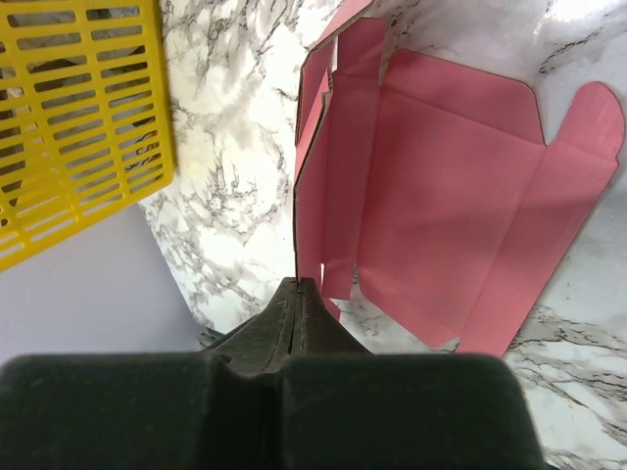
[INFO] the surface at [508, 46] camera depth: 137mm
[INFO] distance to the surface at [407, 191] minus distance to the surface at [132, 387]: 165mm
[INFO] deeper object, the surface at [556, 250] vs the surface at [290, 86]: the surface at [290, 86]
[INFO] point-to-point distance the surface at [62, 113]–the surface at [132, 387]: 350mm
[INFO] distance camera to the surface at [4, 233]: 332mm
[INFO] the surface at [407, 191] to the surface at [556, 250] straight line: 73mm
